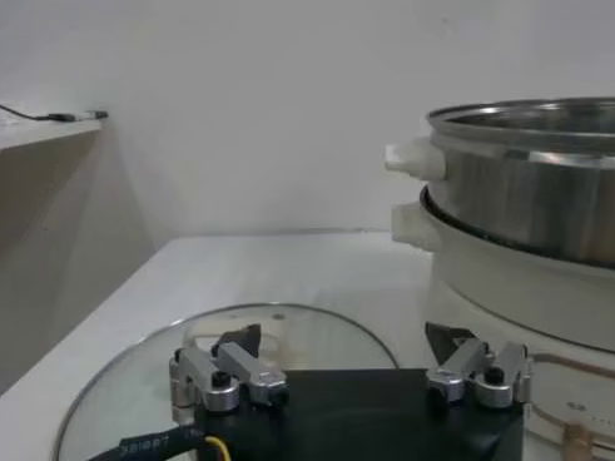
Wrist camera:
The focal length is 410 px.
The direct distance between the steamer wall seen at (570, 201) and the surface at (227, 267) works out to 47.5 centimeters.
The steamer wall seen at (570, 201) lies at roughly 22.3 centimeters from the camera.
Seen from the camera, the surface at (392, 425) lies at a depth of 13.9 centimeters.
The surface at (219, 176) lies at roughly 70.4 centimeters from the camera.
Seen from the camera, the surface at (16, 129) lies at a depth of 55.3 centimeters.
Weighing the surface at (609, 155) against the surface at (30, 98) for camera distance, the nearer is the surface at (609, 155).
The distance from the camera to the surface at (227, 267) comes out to 61.1 centimeters.
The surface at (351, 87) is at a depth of 63.2 centimeters.
